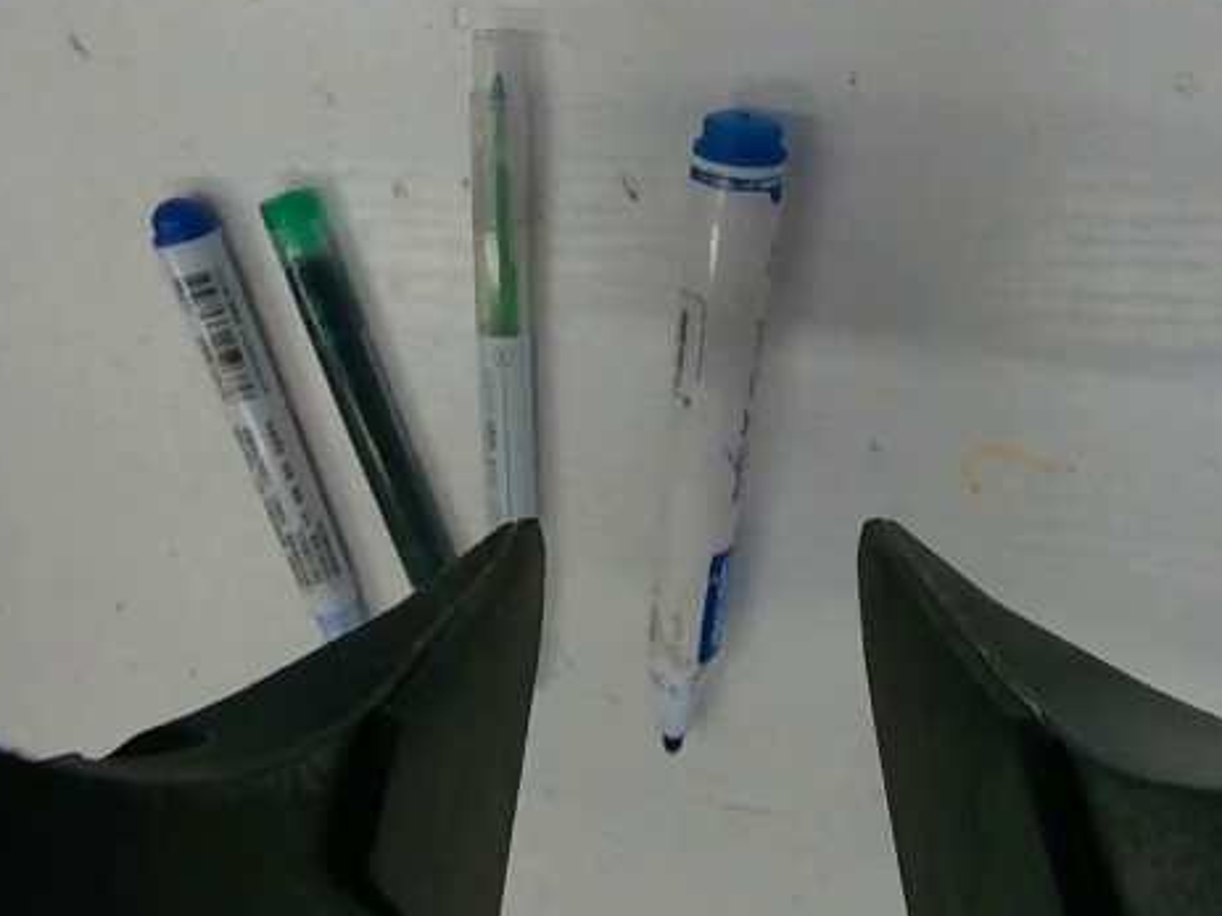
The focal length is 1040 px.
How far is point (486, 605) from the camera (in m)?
0.106
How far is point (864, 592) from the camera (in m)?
0.138
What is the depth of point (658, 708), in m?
0.227
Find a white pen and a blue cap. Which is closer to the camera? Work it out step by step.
White pen: at (742, 146), depth ≈ 16.0 cm
Blue cap: at (186, 220), depth ≈ 19.1 cm
Comparison: 16.0 < 19.1
Answer: white pen
